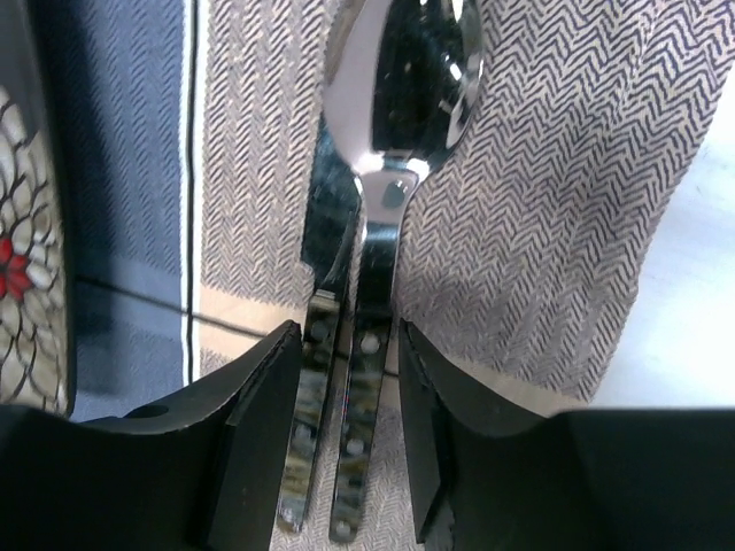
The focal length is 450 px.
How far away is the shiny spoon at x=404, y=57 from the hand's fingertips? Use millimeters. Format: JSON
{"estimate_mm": 83}
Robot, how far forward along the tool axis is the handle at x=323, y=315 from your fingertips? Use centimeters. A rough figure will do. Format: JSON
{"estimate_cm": 1}
